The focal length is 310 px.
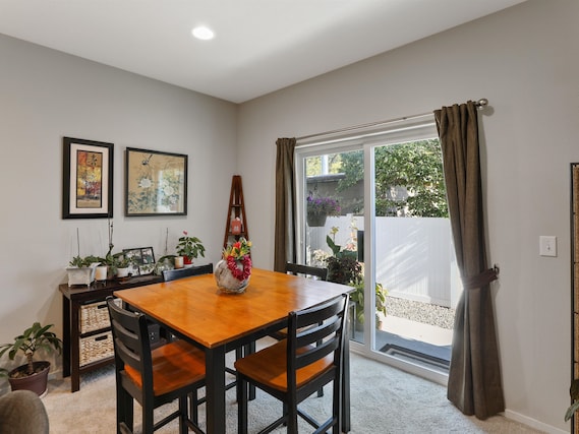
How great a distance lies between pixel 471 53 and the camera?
220 cm

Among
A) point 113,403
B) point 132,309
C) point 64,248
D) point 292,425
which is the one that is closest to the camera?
point 292,425

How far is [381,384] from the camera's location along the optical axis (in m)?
2.43

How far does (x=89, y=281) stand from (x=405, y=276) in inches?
106

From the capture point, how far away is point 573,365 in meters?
1.52

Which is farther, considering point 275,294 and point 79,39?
point 79,39

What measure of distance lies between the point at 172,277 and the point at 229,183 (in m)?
1.86

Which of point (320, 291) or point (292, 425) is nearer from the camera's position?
point (292, 425)

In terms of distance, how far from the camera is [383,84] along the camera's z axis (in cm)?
267

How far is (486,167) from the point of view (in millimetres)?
2138

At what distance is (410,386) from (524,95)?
2235 millimetres

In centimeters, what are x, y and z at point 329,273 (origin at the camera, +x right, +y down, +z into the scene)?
(40, 58, 313)

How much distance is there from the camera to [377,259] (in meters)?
2.86

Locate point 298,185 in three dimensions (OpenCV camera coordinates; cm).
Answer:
(10, -35, 344)

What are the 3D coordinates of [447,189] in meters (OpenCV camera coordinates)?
(1.14, -0.20, 2.22)

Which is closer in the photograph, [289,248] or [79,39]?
[79,39]

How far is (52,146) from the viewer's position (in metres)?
2.62

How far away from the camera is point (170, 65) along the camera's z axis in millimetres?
2924

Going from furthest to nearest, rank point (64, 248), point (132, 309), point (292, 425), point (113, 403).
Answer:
1. point (64, 248)
2. point (113, 403)
3. point (132, 309)
4. point (292, 425)

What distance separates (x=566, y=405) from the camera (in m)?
1.85

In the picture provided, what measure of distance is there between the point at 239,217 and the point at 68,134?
192cm

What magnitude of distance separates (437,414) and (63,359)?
9.63 feet

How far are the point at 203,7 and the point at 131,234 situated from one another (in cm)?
213
